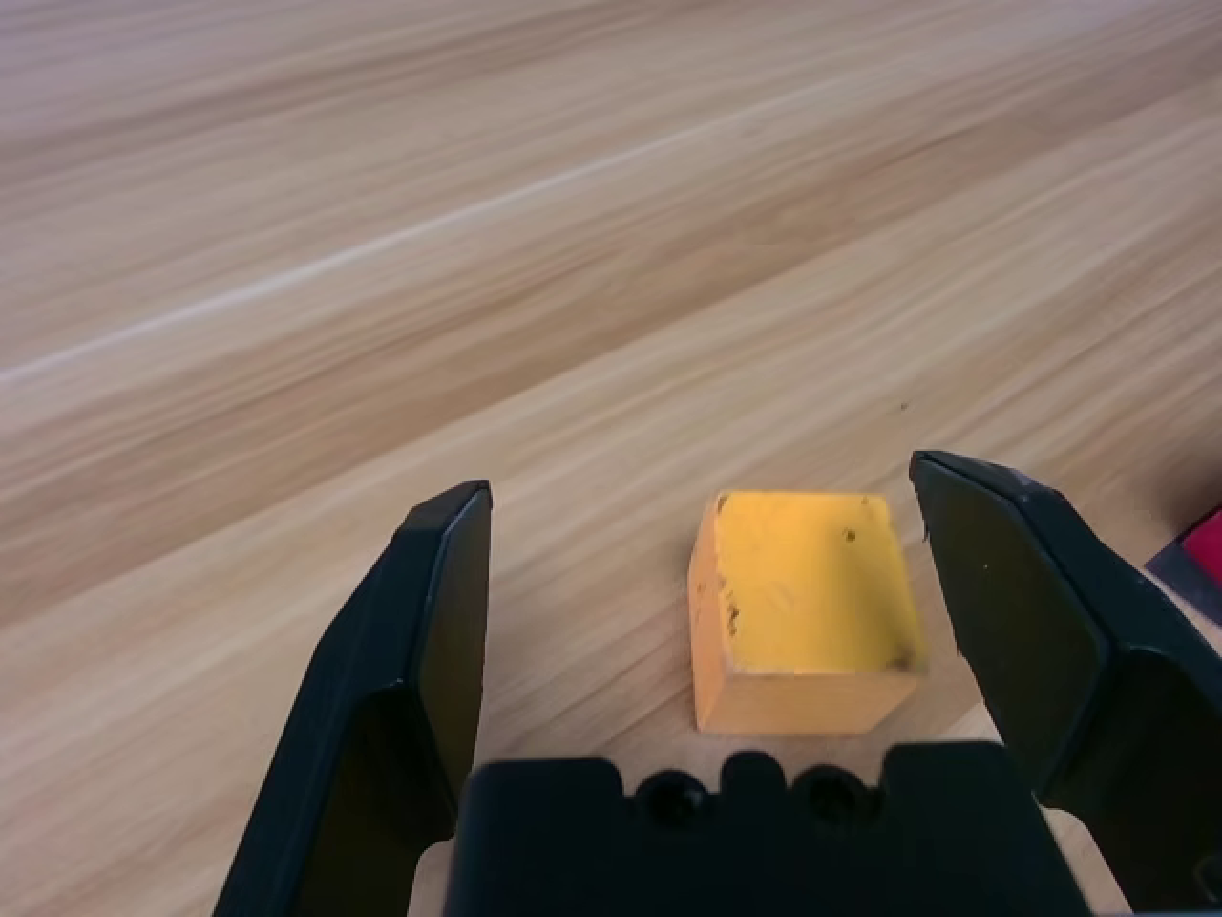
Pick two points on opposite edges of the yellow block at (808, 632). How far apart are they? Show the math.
Real size ≈ 5.0 cm
Edge pixels: (808, 493), (808, 732)
Size in pixels = 732 - 493 = 239 px
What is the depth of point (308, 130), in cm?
29.4
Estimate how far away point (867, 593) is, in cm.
14.2
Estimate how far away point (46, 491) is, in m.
0.196
